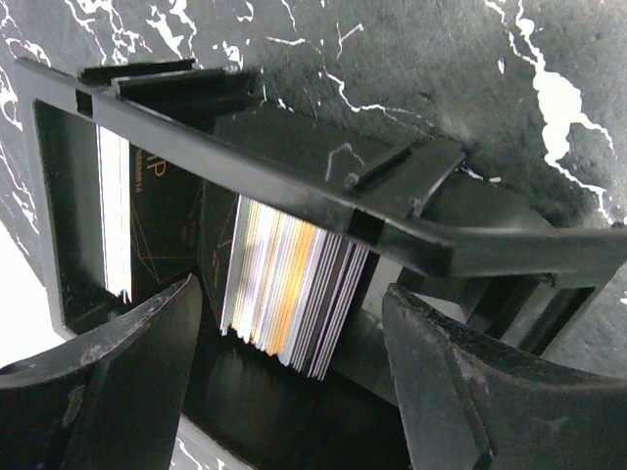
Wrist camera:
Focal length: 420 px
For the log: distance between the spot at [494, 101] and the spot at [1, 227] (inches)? About 15.5 inches apart.
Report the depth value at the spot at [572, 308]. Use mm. It's 122 millimetres away.
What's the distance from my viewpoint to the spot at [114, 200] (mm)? Approximately 162 millimetres.
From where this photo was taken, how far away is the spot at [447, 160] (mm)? It's 131 millimetres away.
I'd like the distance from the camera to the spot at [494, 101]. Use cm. I'd say 14.0 centimetres.
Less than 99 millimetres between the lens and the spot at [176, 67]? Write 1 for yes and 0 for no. 0
